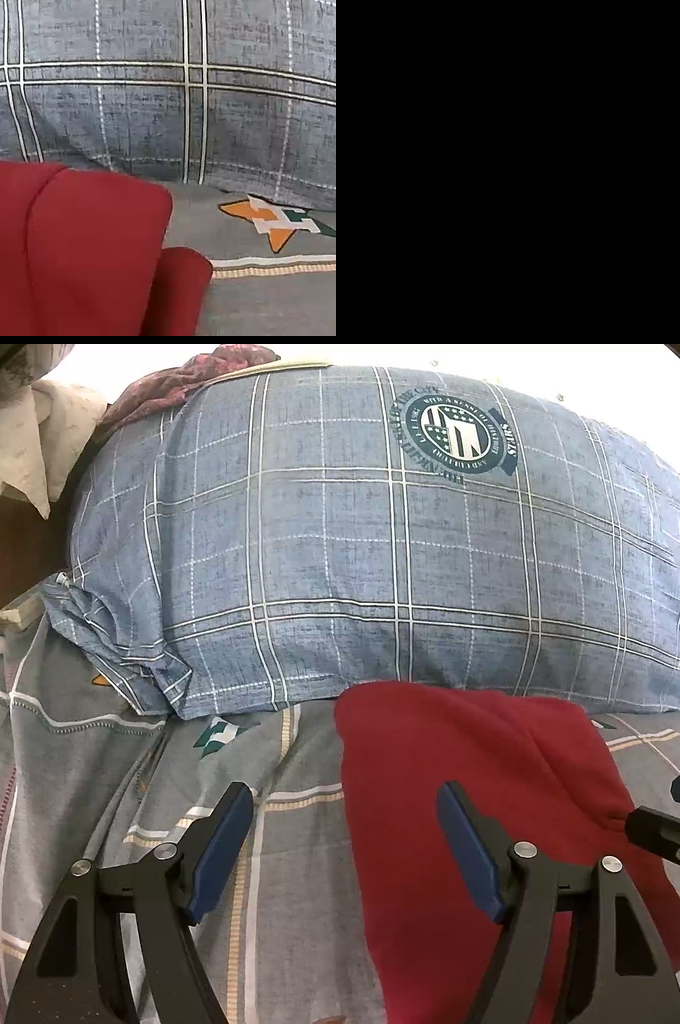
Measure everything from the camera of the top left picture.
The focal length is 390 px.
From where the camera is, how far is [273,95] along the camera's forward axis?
0.334m

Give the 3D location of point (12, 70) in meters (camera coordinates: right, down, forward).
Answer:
(-0.143, -0.097, 0.345)

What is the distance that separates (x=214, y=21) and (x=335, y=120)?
0.134m

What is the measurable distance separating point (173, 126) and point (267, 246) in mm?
134

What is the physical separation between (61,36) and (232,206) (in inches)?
8.43

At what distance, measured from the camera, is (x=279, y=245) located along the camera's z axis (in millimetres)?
296

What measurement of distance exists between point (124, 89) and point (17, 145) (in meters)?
0.123

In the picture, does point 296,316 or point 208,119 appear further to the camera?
point 208,119

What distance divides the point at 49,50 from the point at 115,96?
0.246ft

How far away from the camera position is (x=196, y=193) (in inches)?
13.97

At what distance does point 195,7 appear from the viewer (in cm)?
32.4

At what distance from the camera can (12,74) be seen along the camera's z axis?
1.135 feet

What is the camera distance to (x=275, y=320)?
9.02 inches

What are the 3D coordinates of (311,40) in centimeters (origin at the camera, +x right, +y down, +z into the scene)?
(13.0, -11.5, 31.8)

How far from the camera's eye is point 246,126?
34.5 centimetres

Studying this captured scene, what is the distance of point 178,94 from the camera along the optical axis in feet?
1.126

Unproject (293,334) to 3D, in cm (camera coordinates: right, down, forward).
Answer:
(8.3, 9.8, 22.0)

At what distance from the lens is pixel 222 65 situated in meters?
0.333

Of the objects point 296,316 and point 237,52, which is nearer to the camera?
point 296,316

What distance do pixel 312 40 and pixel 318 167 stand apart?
0.373 ft
